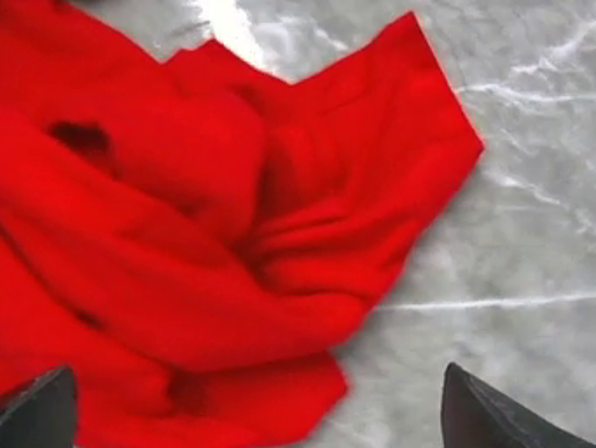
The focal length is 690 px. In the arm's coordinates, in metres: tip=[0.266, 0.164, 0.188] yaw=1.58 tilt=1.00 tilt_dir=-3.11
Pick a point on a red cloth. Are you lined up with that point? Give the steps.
Red cloth: pixel (186, 224)
Where the gripper would land if lowered vertically: (280, 383)
Error right in the image ≈ -0.033 m
Error up in the image ≈ 0.059 m
Image right, in the arm's axes = (cos(yaw), sin(yaw)) = (cos(1.58), sin(1.58)) = (-0.009, 1.000)
Image up, in the arm's axes = (-sin(yaw), cos(yaw)) = (-1.000, -0.009)
Move = error right × image right + error up × image up = -0.033 × (-0.009, 1.000) + 0.059 × (-1.000, -0.009) = (-0.059, -0.034) m
Goal = tip + move = (0.266, 0.164) + (-0.059, -0.034) = (0.207, 0.130) m
Length of the move = √((-0.059)² + (-0.034)²) = 0.068 m
Lined up (within 0.02 m)? 0.068 ≥ 0.02, so no
